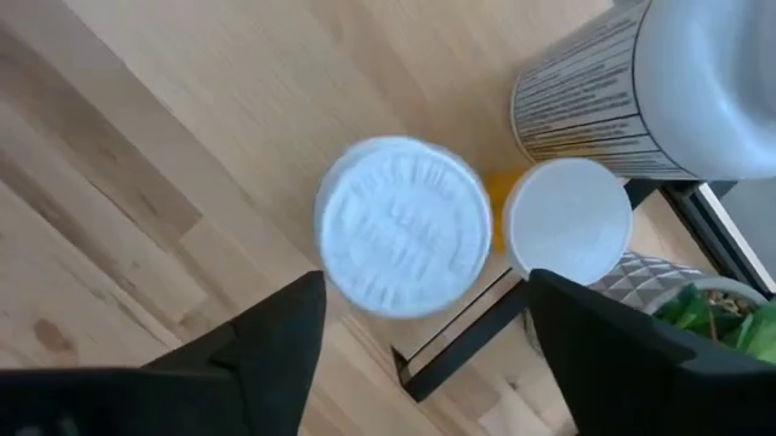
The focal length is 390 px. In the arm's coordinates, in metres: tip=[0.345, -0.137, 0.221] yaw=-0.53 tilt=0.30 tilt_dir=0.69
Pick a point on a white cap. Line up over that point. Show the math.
White cap: pixel (566, 230)
Spot straight below the gripper: (433, 285)
Offset right in the image ≈ 0.045 m
Offset up in the image ≈ 0.014 m
Image right, in the arm's axes = (cos(yaw), sin(yaw)) = (cos(-0.53), sin(-0.53)) = (0.863, -0.506)
Image up, in the arm's axes = (-sin(yaw), cos(yaw)) = (0.506, 0.863)
Move = offset right * image right + offset up * image up = 0.045 * (0.863, -0.506) + 0.014 * (0.506, 0.863) = (0.046, -0.011) m
Goal = tip + move = (0.345, -0.137) + (0.046, -0.011) = (0.391, -0.148) m
Distance to move = sqrt(0.046^2 + (-0.011)^2) = 0.047 m
Already lined up (within 0.02 m)? 0.047 >= 0.02, so no
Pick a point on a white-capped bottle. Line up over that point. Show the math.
White-capped bottle: pixel (404, 242)
Spot straight below the gripper: (433, 285)
Offset right in the image ≈ -0.009 m
Offset up in the image ≈ 0.013 m
Image right, in the arm's axes = (cos(yaw), sin(yaw)) = (cos(-0.53), sin(-0.53)) = (0.863, -0.506)
Image up, in the arm's axes = (-sin(yaw), cos(yaw)) = (0.506, 0.863)
Move = offset right * image right + offset up * image up = -0.009 * (0.863, -0.506) + 0.013 * (0.506, 0.863) = (-0.001, 0.016) m
Goal = tip + move = (0.345, -0.137) + (-0.001, 0.016) = (0.344, -0.121) m
Distance to move = sqrt((-0.001)^2 + 0.016^2) = 0.016 m
Already lined up (within 0.02 m)? 0.016 < 0.02, so yes
